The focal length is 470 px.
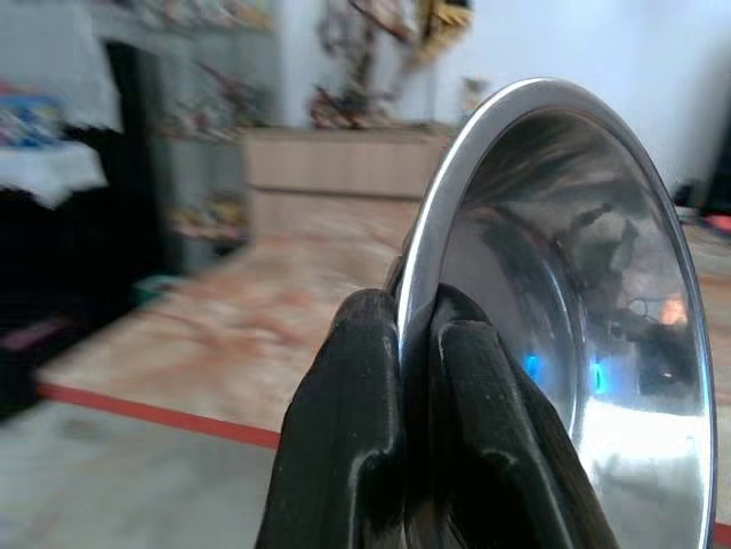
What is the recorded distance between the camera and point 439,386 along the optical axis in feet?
0.225

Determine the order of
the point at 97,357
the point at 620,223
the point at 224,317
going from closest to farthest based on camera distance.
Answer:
the point at 620,223, the point at 97,357, the point at 224,317

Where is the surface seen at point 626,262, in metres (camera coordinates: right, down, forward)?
(0.099, -0.005, 0.178)

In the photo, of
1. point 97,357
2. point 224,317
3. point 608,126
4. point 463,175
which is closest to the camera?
point 463,175

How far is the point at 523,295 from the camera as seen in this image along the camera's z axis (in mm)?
167

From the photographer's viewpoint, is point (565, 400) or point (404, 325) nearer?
point (404, 325)

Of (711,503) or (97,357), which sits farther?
(97,357)

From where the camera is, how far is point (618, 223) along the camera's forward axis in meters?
0.172

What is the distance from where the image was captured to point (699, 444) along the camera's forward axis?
16.9 centimetres

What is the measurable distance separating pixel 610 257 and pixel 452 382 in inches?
5.52

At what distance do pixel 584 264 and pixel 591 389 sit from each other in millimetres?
50

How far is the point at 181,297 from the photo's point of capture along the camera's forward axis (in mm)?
573

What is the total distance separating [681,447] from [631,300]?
5.6 cm

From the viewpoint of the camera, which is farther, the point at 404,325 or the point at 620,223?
the point at 620,223

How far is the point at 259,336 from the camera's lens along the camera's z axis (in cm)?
48.6

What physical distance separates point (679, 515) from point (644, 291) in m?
0.080

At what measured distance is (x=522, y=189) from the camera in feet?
0.497

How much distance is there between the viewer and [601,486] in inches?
6.82

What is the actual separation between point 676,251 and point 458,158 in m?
0.130

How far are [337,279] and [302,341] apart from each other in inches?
7.94

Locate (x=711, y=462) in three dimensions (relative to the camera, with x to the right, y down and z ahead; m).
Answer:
(0.123, 0.067, 0.166)

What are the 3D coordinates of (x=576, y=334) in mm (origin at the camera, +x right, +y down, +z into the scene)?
(81, 23, 182)

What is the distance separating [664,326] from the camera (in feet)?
0.591
